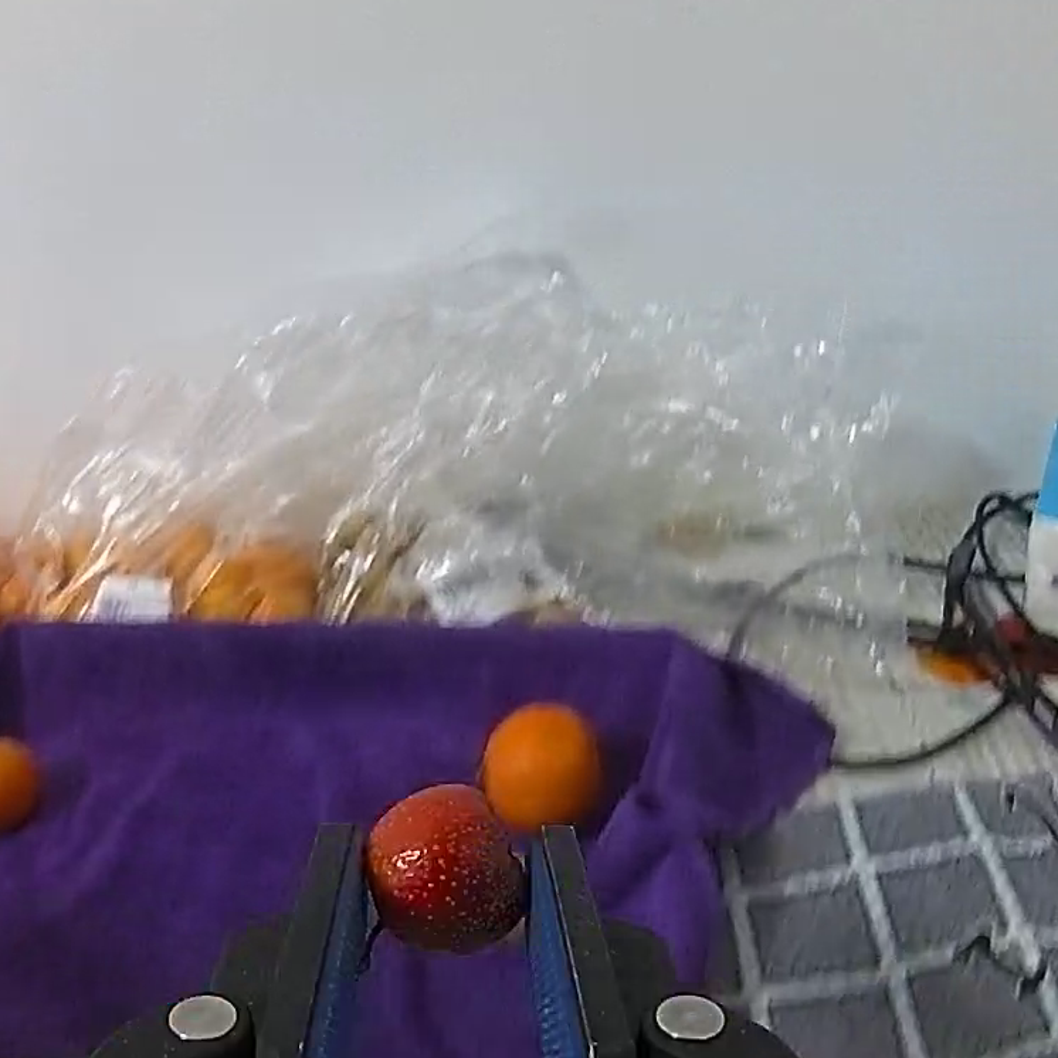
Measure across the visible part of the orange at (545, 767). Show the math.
Actual span ~ 3.9 cm
Edge pixels: (481, 767), (603, 767)
Span in pixels = 603 - 481 = 122 px
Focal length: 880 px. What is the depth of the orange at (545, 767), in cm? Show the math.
Distance from the camera = focal length * actual span / span in pixels = 880 * 3.9 / 122 = 28.1 cm
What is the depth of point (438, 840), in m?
0.109
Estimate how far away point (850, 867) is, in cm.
24.7
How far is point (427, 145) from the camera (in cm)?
38.4
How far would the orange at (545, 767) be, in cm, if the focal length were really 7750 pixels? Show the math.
Distance from the camera = focal length * actual span / span in pixels = 7750 * 3.9 / 122 = 247.7 cm
